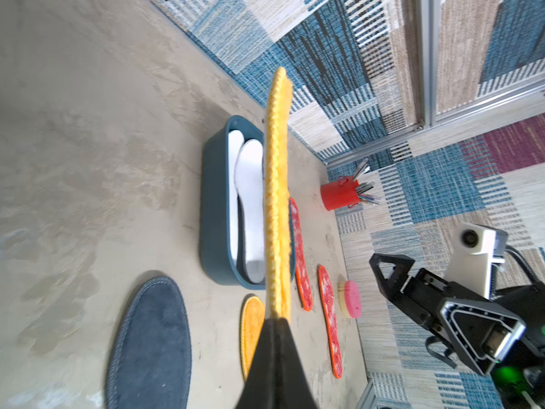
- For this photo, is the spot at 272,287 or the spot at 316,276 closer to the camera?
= spot at 272,287
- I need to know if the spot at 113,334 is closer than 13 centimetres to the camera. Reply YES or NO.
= NO
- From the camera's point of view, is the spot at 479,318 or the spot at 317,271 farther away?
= spot at 317,271
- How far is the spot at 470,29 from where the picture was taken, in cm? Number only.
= 48.0
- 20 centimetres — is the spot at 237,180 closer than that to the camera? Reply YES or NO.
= NO
